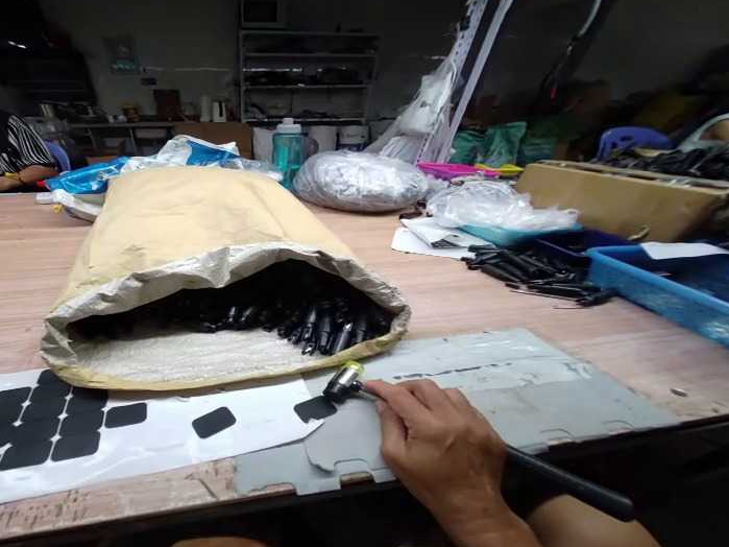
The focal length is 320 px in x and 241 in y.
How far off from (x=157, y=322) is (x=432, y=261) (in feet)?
1.82

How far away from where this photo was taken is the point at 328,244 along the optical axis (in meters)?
0.53

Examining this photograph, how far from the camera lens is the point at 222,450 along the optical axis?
26.5 centimetres

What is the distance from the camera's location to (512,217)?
0.81m

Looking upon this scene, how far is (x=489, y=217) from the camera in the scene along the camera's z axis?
2.692ft

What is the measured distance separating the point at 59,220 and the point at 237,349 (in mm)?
785

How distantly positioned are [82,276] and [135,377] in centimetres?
19.7

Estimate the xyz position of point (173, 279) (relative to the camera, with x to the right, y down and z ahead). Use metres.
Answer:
(-0.237, 0.010, 0.363)

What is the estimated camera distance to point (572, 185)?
888mm

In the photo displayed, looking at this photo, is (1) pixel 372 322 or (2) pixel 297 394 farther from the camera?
(1) pixel 372 322

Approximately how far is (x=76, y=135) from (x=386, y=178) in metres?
4.06

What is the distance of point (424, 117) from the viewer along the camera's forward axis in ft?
4.20

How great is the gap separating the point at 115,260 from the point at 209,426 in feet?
1.01

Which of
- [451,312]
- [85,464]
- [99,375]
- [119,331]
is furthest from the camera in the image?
[451,312]

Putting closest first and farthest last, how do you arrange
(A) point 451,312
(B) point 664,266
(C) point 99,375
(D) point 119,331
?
(C) point 99,375, (D) point 119,331, (A) point 451,312, (B) point 664,266

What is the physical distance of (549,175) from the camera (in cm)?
93.2

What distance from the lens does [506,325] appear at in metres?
0.55

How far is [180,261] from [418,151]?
1340mm

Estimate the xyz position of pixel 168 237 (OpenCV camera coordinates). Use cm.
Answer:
(-29.4, -7.5, 43.7)

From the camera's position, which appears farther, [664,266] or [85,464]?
[664,266]

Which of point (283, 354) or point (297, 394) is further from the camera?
point (283, 354)

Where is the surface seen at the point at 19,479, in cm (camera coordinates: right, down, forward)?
(-27.6, 22.9, 18.9)

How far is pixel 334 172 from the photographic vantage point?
940mm
